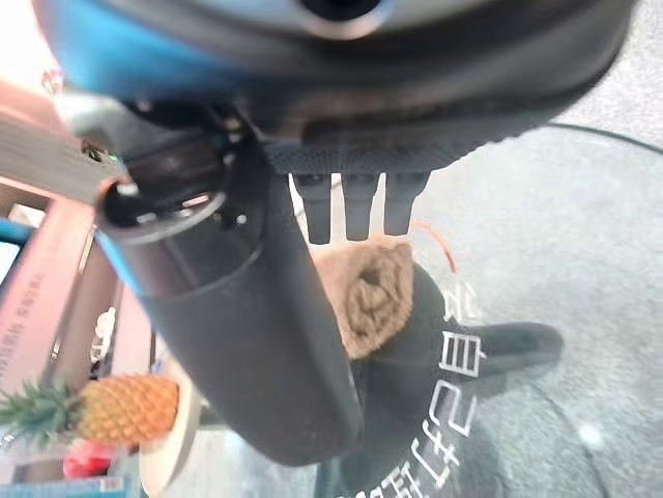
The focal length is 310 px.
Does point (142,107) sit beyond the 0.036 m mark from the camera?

yes

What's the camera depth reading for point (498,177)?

0.561 m

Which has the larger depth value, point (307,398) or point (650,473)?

point (650,473)

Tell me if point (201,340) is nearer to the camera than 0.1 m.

yes

